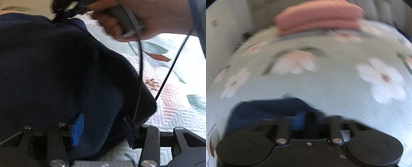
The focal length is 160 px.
what is distance between the surface at (60, 153) and the flowered bed cover at (178, 83)
I'd say 13.4in.
what is the distance from camera to the surface at (117, 43) minus the distance to the surface at (154, 25)
I'd say 8.7in.
Can you see whether the flowered bed cover at (178, 83) or the surface at (118, 9) is farther from the camera?
It would be the flowered bed cover at (178, 83).
Estimate depth: the surface at (54, 5).
The camera is 8.6in from the surface at (54, 5).
Farther one, the surface at (60, 153) or the surface at (146, 1)?
That would be the surface at (146, 1).
Can you estimate how far the surface at (154, 25) is from the surface at (117, 43)?
Just about 8.9in.
